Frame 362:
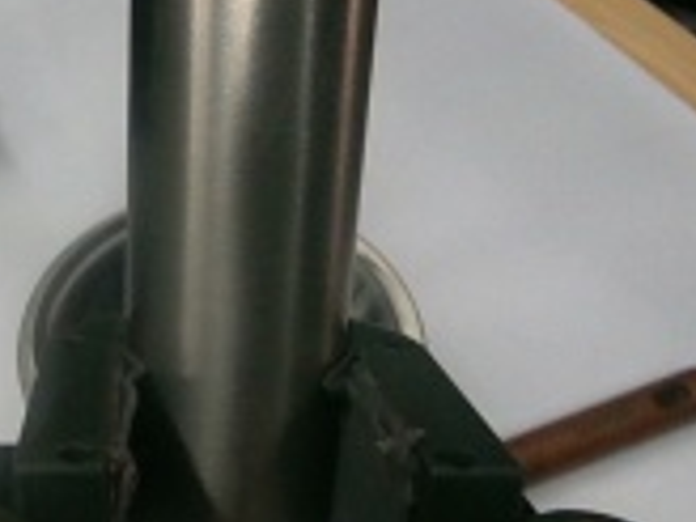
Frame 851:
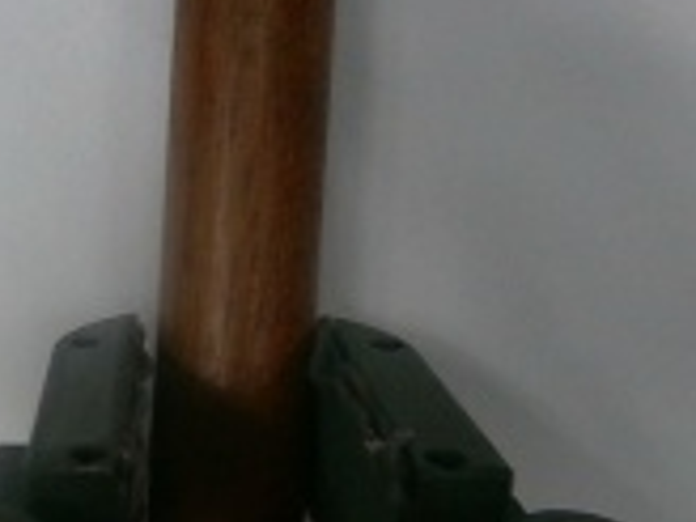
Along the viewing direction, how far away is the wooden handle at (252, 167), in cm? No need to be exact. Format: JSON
{"result_cm": 9}
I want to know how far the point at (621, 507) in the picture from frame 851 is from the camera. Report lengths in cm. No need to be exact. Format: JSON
{"result_cm": 12}
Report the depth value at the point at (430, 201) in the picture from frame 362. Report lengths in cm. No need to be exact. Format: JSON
{"result_cm": 40}
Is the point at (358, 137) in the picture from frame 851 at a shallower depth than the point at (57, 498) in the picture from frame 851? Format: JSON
{"result": false}
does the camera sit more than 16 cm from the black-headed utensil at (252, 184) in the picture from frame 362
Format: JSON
{"result": false}
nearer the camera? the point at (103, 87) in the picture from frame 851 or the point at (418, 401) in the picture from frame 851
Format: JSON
{"result": "point at (418, 401) in the picture from frame 851"}
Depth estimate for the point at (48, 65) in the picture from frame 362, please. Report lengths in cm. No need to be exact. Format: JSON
{"result_cm": 43}
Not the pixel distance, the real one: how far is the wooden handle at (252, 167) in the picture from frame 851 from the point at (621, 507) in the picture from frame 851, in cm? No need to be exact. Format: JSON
{"result_cm": 7}
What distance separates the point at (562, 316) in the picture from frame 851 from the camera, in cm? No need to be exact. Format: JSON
{"result_cm": 12}
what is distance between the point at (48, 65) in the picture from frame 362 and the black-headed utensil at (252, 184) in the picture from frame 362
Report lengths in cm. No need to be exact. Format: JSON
{"result_cm": 38}
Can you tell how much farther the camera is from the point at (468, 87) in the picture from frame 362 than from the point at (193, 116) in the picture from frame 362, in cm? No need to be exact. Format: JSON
{"result_cm": 36}
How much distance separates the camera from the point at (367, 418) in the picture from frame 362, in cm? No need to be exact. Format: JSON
{"result_cm": 9}
